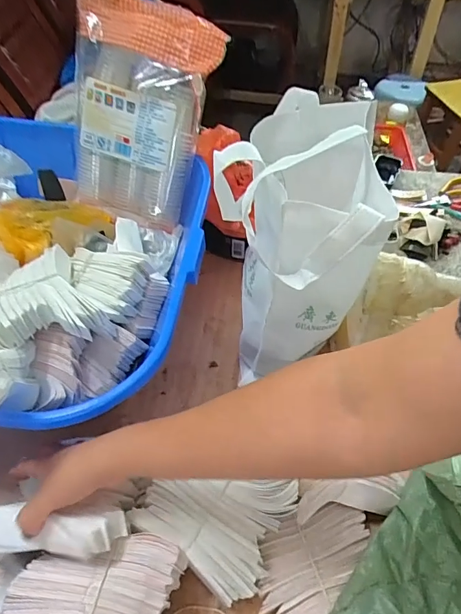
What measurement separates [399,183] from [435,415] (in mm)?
708

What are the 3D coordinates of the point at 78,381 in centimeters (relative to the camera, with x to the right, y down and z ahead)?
(-17.0, 8.5, 48.3)

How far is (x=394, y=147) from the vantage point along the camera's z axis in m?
1.46

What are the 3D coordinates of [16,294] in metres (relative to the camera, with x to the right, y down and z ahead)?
(-0.234, -0.011, 0.490)

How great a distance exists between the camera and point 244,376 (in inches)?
24.69

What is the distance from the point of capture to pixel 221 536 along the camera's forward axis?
42.5 centimetres

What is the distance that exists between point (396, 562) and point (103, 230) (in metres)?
0.59

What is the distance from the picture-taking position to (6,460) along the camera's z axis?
22.37 inches

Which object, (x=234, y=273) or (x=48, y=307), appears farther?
(x=234, y=273)

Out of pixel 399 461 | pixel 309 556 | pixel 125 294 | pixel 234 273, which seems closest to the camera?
pixel 399 461

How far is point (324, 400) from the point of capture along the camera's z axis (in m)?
0.30

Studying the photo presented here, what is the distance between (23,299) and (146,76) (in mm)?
372

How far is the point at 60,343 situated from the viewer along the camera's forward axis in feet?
1.64

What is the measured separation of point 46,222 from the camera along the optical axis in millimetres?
615

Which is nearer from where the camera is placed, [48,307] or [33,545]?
[33,545]

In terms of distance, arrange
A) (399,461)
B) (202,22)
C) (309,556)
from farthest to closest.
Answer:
(202,22) > (309,556) > (399,461)

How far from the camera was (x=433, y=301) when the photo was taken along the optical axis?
20.06 inches

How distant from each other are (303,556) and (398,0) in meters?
2.81

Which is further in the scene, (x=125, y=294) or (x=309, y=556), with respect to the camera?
(x=125, y=294)

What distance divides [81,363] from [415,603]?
1.500 ft

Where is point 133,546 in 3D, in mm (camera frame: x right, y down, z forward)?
(-97, 240, 412)

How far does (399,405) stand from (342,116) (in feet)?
1.23

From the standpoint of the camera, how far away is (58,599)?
365 mm
